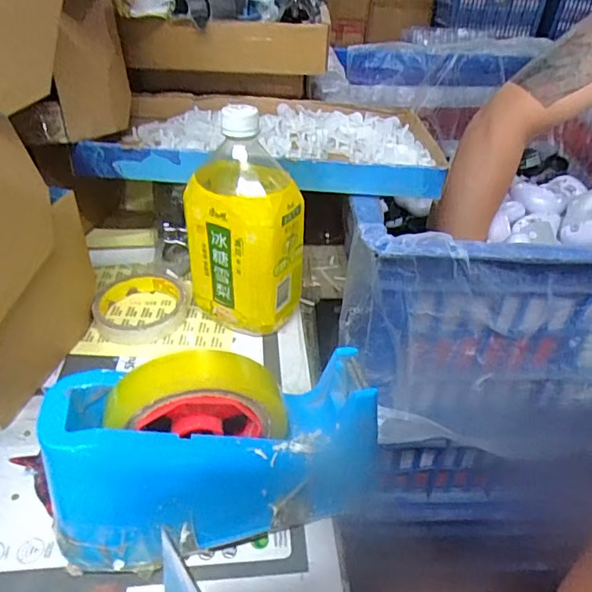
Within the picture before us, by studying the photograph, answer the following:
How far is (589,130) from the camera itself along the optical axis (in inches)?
42.03

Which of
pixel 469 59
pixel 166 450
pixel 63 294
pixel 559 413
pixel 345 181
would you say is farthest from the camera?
pixel 469 59

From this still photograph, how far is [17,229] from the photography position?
1.210 feet

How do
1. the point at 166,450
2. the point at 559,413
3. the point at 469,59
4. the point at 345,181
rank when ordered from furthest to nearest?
the point at 469,59, the point at 559,413, the point at 345,181, the point at 166,450

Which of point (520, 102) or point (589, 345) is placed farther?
point (520, 102)

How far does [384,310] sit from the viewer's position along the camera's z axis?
18.50 inches

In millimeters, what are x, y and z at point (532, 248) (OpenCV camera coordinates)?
(206, -42, 441)

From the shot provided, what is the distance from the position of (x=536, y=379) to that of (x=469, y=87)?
813 mm

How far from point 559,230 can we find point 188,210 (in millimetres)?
526

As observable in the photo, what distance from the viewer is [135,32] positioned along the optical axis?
23.47 inches

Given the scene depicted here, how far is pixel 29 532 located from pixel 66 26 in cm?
42.3

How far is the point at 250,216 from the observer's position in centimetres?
40.4

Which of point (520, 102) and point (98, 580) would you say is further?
point (520, 102)

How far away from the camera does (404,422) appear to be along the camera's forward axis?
532mm

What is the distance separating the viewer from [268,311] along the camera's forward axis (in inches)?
18.09

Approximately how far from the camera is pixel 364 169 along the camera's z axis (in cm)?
49.3

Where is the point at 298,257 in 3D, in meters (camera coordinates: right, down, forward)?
(0.002, -0.036, 0.464)

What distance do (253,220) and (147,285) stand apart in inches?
7.20

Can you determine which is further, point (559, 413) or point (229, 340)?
point (559, 413)

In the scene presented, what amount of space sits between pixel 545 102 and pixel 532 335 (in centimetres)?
29.7

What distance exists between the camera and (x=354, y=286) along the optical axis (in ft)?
1.57

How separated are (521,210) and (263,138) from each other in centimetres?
38.6

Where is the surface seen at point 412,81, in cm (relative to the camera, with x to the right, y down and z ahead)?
(25.4, -46.8, 110.3)
